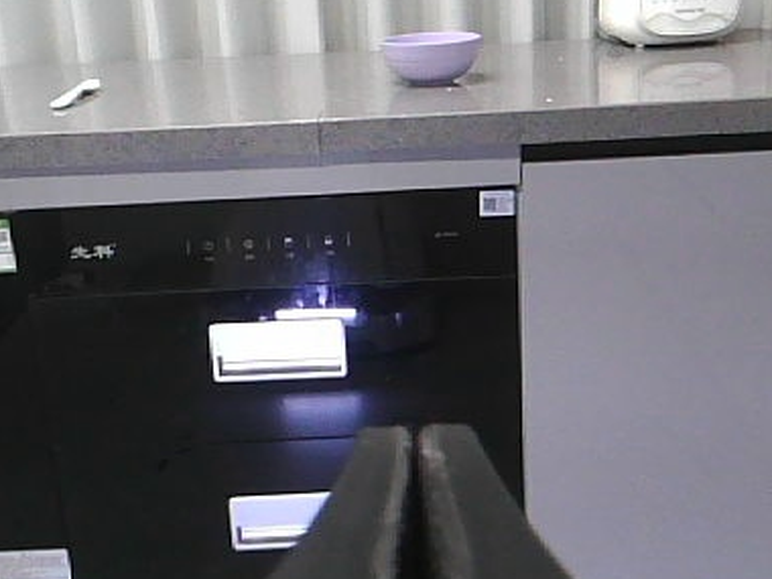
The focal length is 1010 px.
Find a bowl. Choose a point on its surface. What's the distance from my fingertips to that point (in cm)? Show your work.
Where the fingertips would meet: pixel (418, 499), depth ≈ 12.0 cm
Bowl: pixel (425, 57), depth ≈ 134.7 cm
Ahead = object depth - fingertip depth = 134.7 - 12.0 = 122.7 cm
Right of the fingertips ≈ 1.1 cm
Down from the fingertips ≈ -28.4 cm
Distance = √(ahead² + right² + down²) = √(122.7² + 1.1² + (-28.4)²) = 125.9 cm
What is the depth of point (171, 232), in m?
1.17
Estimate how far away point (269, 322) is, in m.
1.21
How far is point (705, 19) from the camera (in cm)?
152.1
